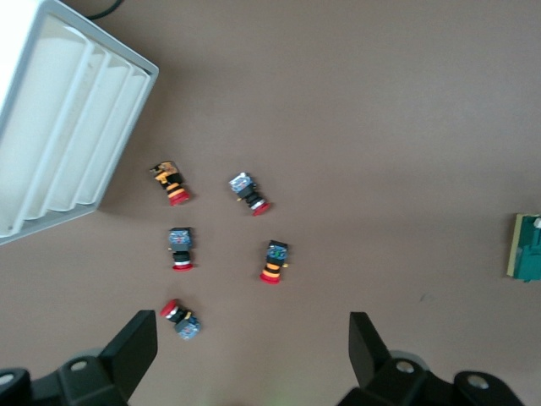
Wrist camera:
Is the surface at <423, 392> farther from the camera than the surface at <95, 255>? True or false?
False.
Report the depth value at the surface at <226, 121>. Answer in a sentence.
Its depth is about 58.0 centimeters.
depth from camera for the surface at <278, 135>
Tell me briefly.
58.4 centimeters or so.
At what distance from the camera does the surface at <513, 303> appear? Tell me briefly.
Approximately 64.1 centimeters.
